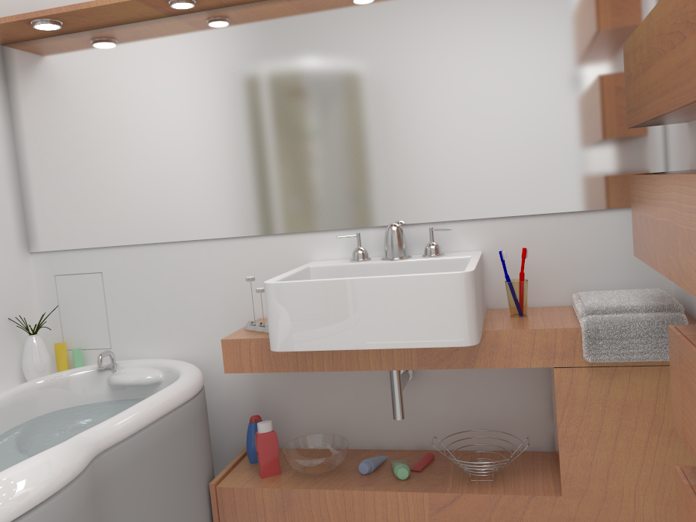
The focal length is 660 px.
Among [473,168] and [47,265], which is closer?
[473,168]

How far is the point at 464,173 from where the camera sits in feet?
7.85

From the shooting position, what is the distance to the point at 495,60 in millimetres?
2319

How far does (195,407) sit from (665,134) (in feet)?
6.13

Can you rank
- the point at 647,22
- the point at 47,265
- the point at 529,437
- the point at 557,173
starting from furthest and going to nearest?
the point at 47,265 > the point at 529,437 > the point at 557,173 > the point at 647,22

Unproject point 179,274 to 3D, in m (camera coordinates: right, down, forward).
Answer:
(-0.70, 0.05, 2.73)

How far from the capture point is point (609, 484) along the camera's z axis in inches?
81.1

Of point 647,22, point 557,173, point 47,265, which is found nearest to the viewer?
point 647,22

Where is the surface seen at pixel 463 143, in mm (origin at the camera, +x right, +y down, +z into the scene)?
(417, -424, 2380)

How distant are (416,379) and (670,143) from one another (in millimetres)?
1212

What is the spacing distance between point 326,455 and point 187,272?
0.92m

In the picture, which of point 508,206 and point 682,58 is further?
point 508,206

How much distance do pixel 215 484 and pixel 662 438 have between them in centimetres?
151

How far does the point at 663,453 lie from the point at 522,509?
46 centimetres

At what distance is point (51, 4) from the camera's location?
2572mm

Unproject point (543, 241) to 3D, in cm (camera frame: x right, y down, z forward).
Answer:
(70, -7, 236)

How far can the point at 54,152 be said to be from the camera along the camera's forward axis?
280 centimetres

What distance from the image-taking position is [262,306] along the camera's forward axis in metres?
2.66

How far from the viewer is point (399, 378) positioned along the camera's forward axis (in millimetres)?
2299

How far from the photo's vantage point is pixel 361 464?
7.84ft

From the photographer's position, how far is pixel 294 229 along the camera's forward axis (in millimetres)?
2579

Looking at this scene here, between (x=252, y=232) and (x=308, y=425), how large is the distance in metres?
0.80

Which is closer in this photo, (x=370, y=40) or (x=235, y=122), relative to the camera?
(x=370, y=40)
